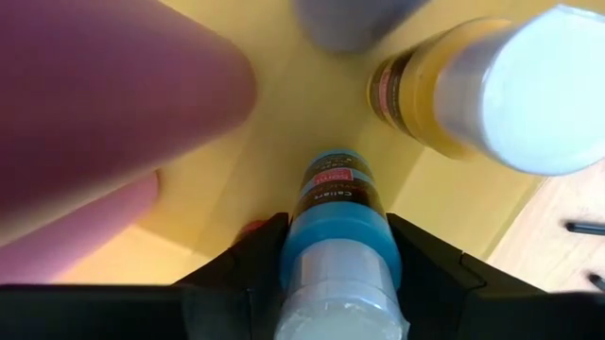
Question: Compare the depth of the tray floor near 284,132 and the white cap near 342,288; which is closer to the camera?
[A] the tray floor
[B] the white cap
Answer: B

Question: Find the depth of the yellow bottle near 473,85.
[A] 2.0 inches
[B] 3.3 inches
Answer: A

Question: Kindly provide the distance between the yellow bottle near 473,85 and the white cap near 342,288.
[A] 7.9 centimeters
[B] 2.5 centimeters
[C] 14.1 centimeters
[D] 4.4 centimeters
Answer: D

